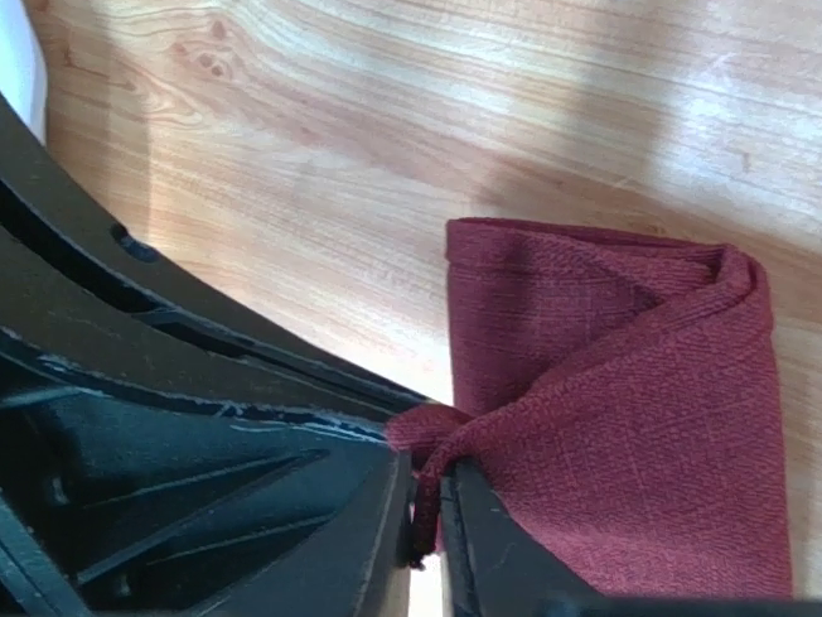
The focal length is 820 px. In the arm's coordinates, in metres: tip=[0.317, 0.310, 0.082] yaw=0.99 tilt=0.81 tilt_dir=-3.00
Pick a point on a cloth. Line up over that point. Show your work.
Cloth: at (615, 415)
Where the gripper would land: (426, 466)
Error right in the picture: about 0.028 m
Error up in the picture: about 0.010 m
Picture right, in the arm's axes = (cos(yaw), sin(yaw)) = (cos(0.99), sin(0.99)) = (0.549, 0.836)
Picture up, in the arm's axes = (-sin(yaw), cos(yaw)) = (-0.836, 0.549)
Move = error right * picture right + error up * picture up = 0.028 * (0.549, 0.836) + 0.010 * (-0.836, 0.549) = (0.007, 0.029) m
New position = tip + move = (0.317, 0.310) + (0.007, 0.029) = (0.324, 0.339) m
Distance to move = sqrt(0.007^2 + 0.029^2) = 0.030 m
Lined up to begin with (within 0.02 m)? 0.030 >= 0.02, so no
